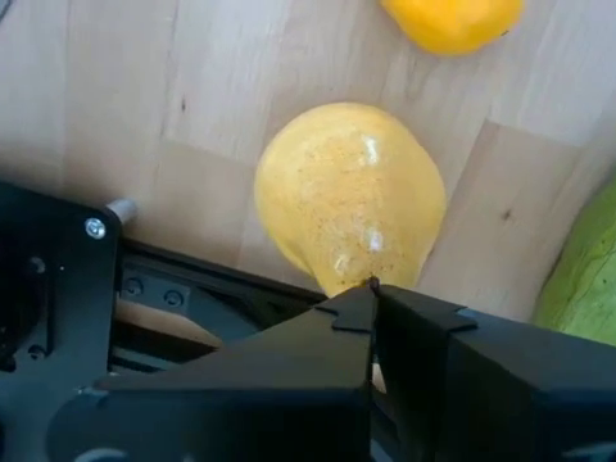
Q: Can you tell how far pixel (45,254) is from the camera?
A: ~198 millimeters
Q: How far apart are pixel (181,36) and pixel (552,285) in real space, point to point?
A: ~204 millimeters
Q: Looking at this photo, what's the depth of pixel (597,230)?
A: ~165 millimeters
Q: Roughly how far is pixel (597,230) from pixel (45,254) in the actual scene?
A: ~244 millimeters
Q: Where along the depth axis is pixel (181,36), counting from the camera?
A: ~181 millimeters
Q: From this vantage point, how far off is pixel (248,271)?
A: ~220 millimeters
